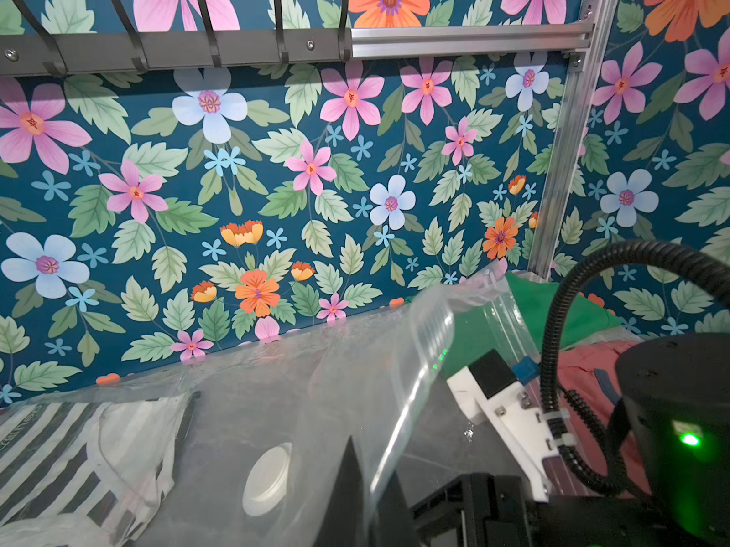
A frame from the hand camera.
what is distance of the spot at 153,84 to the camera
Approx. 37.1 cm
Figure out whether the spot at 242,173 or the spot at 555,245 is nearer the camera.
The spot at 242,173
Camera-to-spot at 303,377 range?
Approx. 44.9 cm
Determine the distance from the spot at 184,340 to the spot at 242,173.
Approx. 27.3 cm
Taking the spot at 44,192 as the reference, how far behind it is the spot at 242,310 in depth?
Approx. 13.4 cm
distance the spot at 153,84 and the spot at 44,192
Approx. 18.2 cm
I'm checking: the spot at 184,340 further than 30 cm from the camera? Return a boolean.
True
